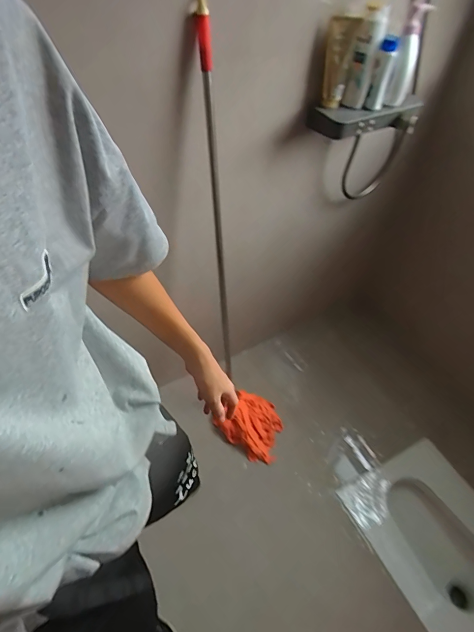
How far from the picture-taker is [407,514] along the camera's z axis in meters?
1.516

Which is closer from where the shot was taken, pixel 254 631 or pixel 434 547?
pixel 254 631

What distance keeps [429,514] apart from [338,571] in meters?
0.464

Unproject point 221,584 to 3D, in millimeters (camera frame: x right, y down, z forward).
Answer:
(-51, 882, 1230)

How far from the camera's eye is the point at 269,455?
1.464 metres

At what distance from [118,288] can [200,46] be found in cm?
58.7

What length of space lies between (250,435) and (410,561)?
27.83 inches

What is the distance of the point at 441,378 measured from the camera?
173.8 cm

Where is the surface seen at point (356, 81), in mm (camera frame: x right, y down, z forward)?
(310, -609, 972)

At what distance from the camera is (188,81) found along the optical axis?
83.5cm

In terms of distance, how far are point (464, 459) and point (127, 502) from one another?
58.73 inches

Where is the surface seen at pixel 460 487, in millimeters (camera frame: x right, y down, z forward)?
(859, 659, 1436)

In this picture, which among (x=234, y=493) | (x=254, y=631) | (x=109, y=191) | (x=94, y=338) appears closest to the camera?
(x=109, y=191)

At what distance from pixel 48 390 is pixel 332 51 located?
102.3 cm

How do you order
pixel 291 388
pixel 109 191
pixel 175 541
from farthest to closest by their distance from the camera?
pixel 291 388
pixel 175 541
pixel 109 191

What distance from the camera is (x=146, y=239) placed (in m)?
0.437

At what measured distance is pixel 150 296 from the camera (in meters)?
0.541

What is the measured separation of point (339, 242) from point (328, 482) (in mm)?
1310

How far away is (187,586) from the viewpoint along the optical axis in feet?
3.951

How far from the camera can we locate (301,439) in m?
1.541

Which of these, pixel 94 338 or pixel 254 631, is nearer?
pixel 94 338

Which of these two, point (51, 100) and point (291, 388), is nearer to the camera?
point (51, 100)

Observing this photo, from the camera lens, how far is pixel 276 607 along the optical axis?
1.191m
